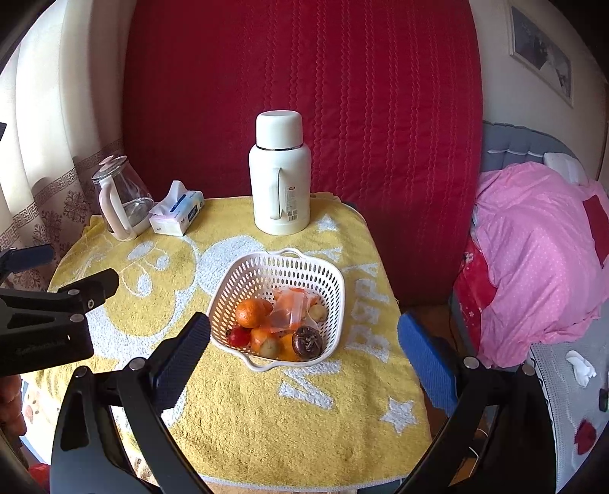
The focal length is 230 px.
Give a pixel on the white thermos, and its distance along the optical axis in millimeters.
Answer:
(280,175), 401 millimeters

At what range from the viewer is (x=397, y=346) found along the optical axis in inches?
12.26

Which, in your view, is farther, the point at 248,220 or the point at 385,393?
the point at 248,220

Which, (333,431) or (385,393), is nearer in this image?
(333,431)

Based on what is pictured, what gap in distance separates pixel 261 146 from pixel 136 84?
997 mm

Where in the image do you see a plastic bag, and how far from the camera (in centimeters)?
[289,312], 30.1 centimeters

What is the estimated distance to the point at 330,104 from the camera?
79.1 centimetres

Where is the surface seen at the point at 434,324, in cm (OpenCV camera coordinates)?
(71.2, 40.4, 107.2)

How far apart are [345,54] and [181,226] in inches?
34.70

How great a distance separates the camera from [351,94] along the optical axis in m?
0.765

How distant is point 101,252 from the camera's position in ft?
1.417

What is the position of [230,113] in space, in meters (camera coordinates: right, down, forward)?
(-0.293, -0.555, 0.811)

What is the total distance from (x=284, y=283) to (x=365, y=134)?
0.753m

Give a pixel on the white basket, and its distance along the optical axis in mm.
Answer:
[244, 281], 353 mm

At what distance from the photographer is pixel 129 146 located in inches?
33.69

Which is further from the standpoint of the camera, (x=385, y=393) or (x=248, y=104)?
(x=248, y=104)

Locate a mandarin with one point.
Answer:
(249,312)

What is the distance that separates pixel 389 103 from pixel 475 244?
83.7 centimetres

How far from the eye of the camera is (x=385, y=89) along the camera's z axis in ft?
2.438

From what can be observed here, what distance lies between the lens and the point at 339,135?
0.845m

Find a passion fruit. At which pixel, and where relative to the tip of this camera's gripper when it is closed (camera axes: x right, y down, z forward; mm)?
(307,342), offset (6, 74, 132)

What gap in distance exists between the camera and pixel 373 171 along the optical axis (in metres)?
0.895
